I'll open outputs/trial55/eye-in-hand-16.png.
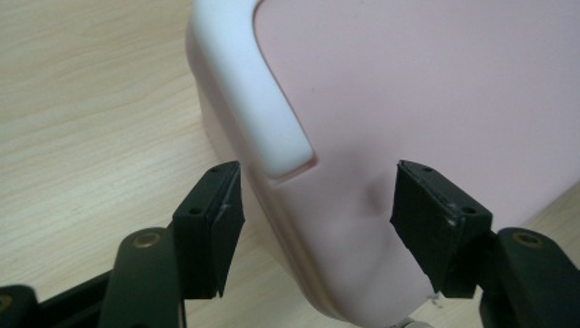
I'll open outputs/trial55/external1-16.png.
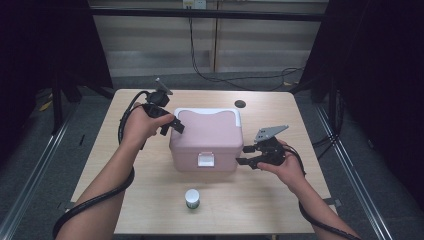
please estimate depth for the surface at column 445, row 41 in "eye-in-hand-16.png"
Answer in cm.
Looking through the camera, the surface at column 445, row 41 in "eye-in-hand-16.png" is about 13.9 cm away.
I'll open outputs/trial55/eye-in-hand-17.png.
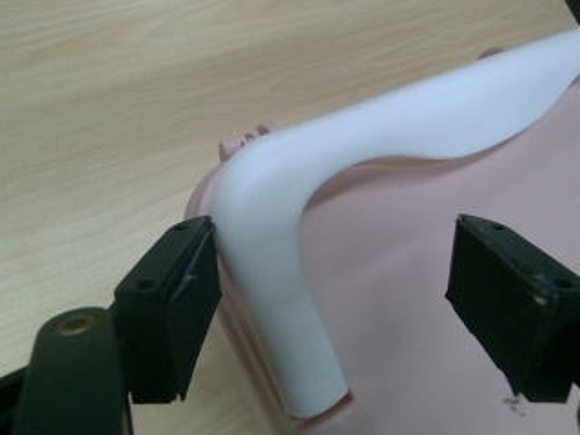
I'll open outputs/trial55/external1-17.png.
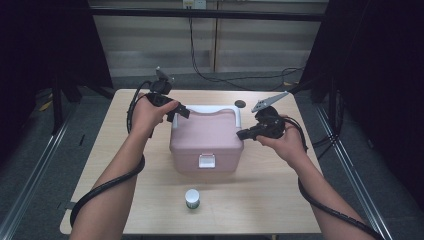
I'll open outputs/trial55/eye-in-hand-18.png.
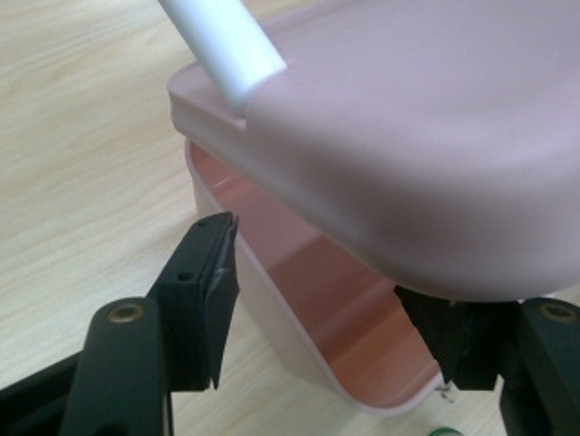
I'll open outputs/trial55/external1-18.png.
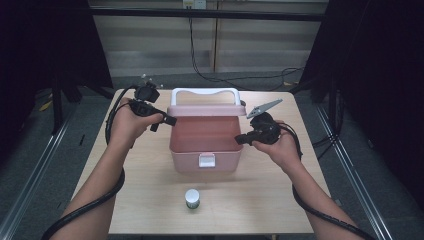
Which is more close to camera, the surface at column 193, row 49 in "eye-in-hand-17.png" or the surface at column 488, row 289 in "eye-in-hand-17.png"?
Comparing how far the surface at column 193, row 49 in "eye-in-hand-17.png" and the surface at column 488, row 289 in "eye-in-hand-17.png" are from the camera, the nearer is the surface at column 488, row 289 in "eye-in-hand-17.png".
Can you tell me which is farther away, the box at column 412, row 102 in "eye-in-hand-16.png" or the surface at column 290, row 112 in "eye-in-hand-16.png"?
Ranking the box at column 412, row 102 in "eye-in-hand-16.png" and the surface at column 290, row 112 in "eye-in-hand-16.png" by depth, the farther comes out as the box at column 412, row 102 in "eye-in-hand-16.png".
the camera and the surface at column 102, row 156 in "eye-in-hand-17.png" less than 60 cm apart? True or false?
true
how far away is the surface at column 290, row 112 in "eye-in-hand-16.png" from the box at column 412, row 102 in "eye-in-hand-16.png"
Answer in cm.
The vector from the box at column 412, row 102 in "eye-in-hand-16.png" to the surface at column 290, row 112 in "eye-in-hand-16.png" has a length of 5.9 cm.
